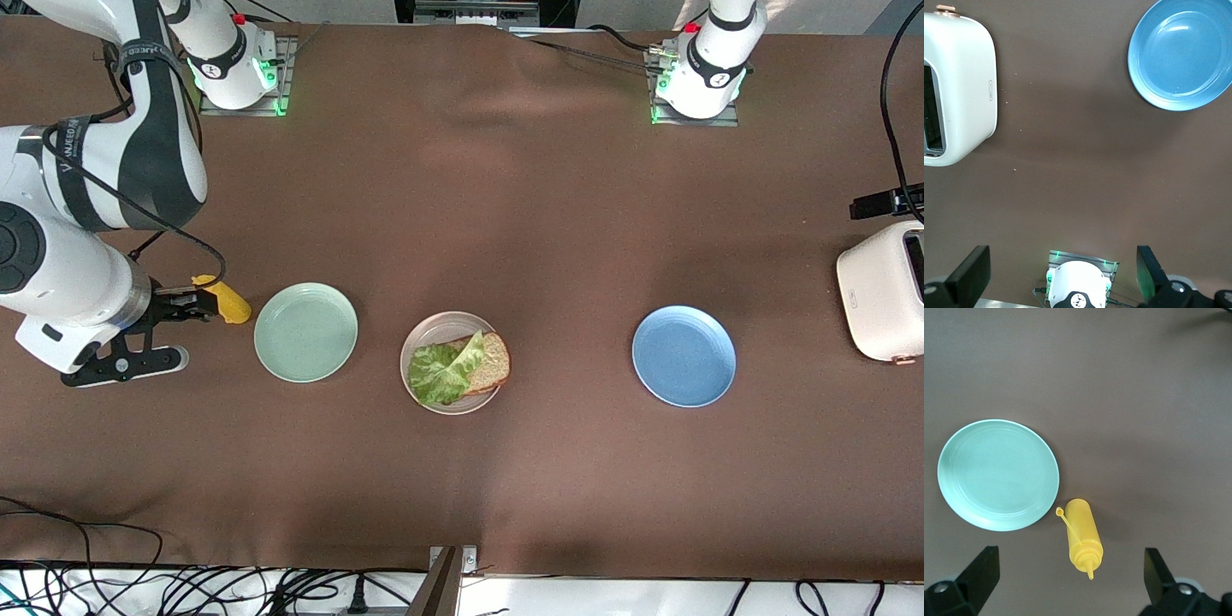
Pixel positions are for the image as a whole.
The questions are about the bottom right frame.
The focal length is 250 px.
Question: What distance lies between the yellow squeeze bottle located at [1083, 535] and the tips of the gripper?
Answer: 7.5 in.

